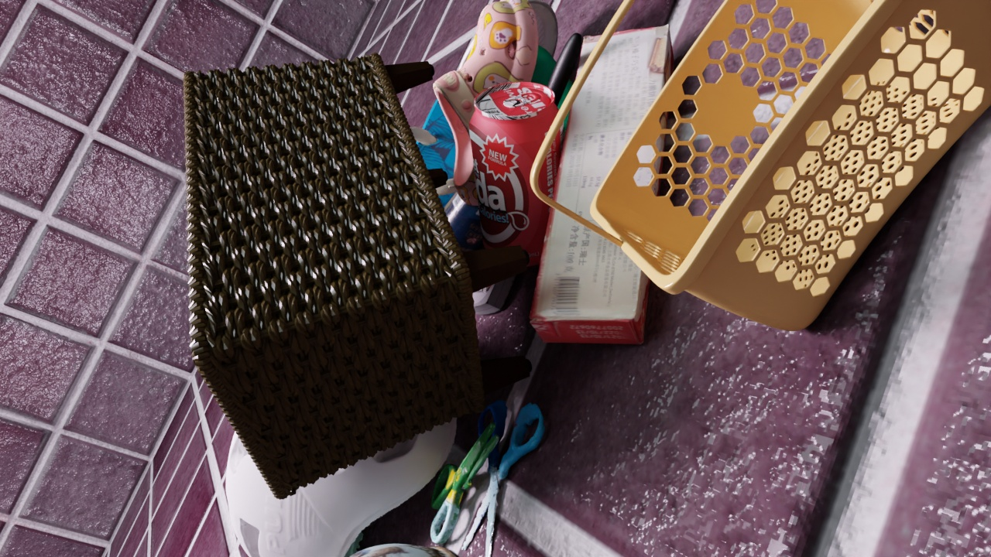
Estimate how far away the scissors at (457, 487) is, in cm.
55.6
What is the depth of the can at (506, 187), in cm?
58.9
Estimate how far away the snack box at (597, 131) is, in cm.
53.5
